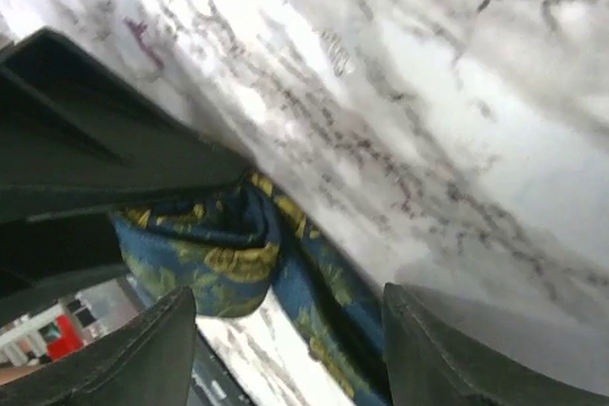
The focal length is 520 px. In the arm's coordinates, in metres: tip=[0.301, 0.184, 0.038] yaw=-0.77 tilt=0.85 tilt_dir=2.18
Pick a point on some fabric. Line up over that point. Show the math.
Fabric: pixel (233, 244)
Going straight down, the gripper lands at: (351, 253)
Error right in the picture ≈ -0.028 m
Error up in the picture ≈ 0.001 m
Picture right, in the arm's axes = (cos(yaw), sin(yaw)) = (cos(-0.77), sin(-0.77)) = (0.718, -0.696)
Picture up, in the arm's axes = (-sin(yaw), cos(yaw)) = (0.696, 0.718)
Move = error right * picture right + error up * picture up = -0.028 * (0.718, -0.696) + 0.001 * (0.696, 0.718) = (-0.019, 0.020) m
New position = tip + move = (0.301, 0.184) + (-0.019, 0.020) = (0.282, 0.204) m
Length of the move = sqrt((-0.019)^2 + 0.020^2) = 0.028 m
Lined up before the move (within 0.02 m)? 0.028 >= 0.02, so no
